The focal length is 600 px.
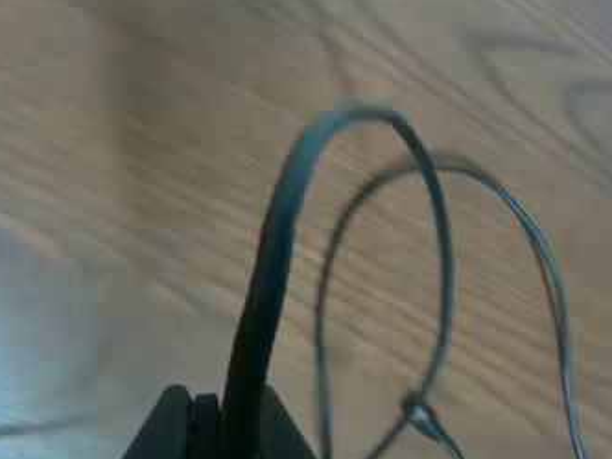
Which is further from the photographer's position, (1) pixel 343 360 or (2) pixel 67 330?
(1) pixel 343 360

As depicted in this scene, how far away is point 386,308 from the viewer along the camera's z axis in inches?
16.26

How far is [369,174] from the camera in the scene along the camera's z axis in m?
0.412

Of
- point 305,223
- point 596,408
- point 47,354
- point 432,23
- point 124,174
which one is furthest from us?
point 596,408

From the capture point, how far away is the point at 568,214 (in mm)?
483

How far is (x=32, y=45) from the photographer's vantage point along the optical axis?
1.060 ft

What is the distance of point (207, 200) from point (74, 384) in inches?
5.20

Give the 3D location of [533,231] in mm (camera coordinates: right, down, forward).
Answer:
(163, 1, 463)

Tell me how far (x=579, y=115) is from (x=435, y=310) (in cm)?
19.9

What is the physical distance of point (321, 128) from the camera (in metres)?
0.395

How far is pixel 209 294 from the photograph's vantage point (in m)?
0.362

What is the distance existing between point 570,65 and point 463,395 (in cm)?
26.6

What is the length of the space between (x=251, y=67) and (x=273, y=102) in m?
0.026

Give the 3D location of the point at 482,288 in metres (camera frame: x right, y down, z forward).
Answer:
(0.122, 0.041, 0.446)

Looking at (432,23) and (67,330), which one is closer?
(67,330)

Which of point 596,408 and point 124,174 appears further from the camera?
point 596,408

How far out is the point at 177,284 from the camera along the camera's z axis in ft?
1.162

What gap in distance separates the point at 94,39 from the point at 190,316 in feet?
0.575

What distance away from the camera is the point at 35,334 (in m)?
0.319

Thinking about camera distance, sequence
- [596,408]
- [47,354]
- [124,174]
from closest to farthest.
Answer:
[47,354], [124,174], [596,408]

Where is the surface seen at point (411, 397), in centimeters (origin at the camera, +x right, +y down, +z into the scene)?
(6.9, 11.2, 41.8)

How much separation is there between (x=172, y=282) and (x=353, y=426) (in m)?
0.152

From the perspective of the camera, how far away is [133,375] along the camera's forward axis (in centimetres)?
34.1
